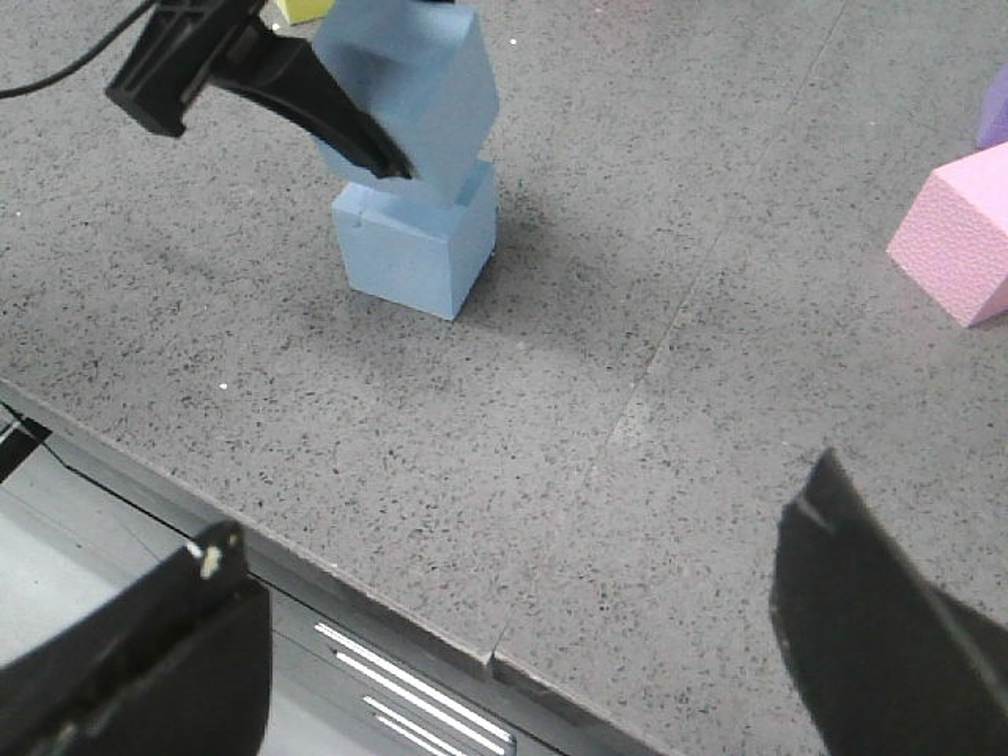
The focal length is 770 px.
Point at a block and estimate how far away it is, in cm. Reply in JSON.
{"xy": [950, 243], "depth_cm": 39.0}
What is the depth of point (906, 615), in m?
0.08
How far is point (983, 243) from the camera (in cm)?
37.3
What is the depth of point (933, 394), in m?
0.38
